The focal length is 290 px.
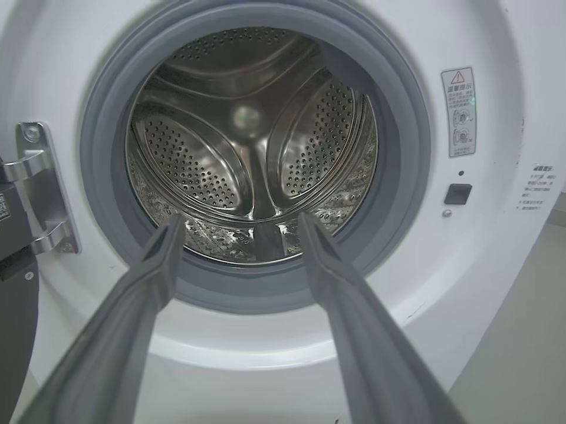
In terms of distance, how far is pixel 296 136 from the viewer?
2.212 ft

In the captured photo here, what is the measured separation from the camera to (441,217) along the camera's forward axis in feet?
1.080

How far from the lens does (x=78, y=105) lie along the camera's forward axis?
0.758 feet

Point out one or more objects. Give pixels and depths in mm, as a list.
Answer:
- drum [249,123]: 636 mm

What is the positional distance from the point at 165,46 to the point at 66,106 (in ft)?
0.345

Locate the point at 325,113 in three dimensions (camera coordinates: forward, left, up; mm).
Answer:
(663, -93, 221)

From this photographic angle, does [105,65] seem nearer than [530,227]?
Yes

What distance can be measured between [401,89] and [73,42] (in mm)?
275

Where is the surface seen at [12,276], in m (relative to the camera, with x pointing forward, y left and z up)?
(0.223, 0.235, -0.057)

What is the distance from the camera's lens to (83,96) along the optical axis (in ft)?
0.751

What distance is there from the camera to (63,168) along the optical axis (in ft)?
0.834

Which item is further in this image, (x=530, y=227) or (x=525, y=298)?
(x=525, y=298)

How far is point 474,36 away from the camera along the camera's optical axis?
24.3cm

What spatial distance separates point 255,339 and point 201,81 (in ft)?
1.626

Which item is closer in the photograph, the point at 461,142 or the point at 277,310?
the point at 461,142

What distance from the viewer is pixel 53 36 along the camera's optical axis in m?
0.204

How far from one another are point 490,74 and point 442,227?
6.09 inches

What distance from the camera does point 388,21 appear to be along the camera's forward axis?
0.233 meters
